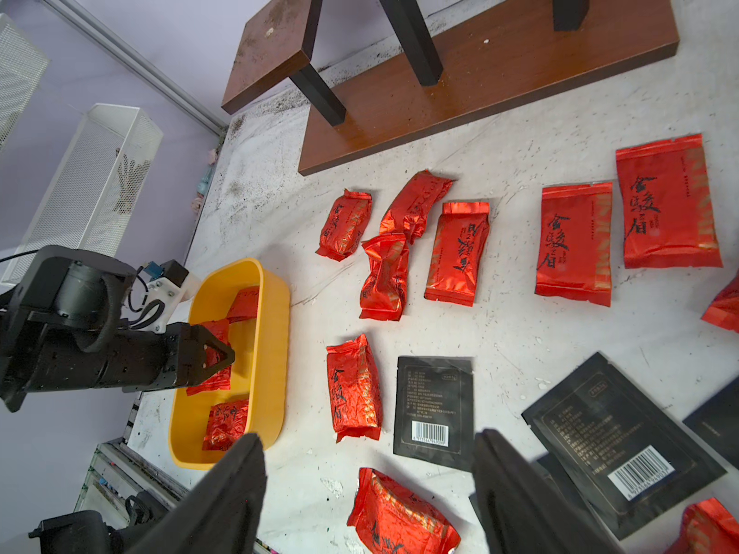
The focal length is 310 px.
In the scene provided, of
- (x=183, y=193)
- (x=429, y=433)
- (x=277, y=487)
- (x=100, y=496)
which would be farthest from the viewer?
(x=183, y=193)

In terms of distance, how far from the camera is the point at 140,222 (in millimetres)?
668

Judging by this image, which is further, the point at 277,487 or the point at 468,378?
the point at 277,487

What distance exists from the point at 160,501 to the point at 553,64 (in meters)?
0.757

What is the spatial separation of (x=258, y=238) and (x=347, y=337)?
0.893ft

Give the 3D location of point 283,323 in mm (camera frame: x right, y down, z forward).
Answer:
(-119, 59, 430)

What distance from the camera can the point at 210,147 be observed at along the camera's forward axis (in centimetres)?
80.6

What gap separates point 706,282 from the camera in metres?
0.233

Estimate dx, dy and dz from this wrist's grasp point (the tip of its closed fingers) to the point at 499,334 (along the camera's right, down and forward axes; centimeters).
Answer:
(12.3, 0.2, 20.1)

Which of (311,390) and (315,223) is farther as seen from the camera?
(315,223)

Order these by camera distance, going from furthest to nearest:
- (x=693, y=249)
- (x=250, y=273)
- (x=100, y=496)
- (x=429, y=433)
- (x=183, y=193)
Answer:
(x=183, y=193), (x=100, y=496), (x=250, y=273), (x=429, y=433), (x=693, y=249)

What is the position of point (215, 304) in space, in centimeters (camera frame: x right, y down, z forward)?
(-24.6, 4.0, 49.3)

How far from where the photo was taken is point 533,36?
353 mm

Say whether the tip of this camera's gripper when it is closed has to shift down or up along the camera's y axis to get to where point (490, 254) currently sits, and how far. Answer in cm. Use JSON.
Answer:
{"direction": "up", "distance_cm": 7.1}

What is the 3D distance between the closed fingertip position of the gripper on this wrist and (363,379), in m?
0.241

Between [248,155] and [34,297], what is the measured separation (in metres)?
0.490

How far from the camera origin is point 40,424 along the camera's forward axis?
55.9 cm

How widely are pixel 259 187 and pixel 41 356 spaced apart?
0.415 m

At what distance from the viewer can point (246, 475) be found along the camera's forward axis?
0.275ft

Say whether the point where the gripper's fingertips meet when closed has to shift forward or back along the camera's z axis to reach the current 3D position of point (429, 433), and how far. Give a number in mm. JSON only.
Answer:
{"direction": "forward", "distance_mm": 205}

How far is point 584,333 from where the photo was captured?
263 millimetres

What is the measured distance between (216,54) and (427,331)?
0.671m

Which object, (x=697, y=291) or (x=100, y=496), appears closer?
(x=697, y=291)

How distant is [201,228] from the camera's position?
0.680m

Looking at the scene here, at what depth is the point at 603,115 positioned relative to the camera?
30.5 centimetres

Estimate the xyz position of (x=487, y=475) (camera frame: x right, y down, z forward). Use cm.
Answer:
(3.4, 5.3, 9.1)

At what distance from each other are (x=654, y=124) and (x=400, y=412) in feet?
1.128
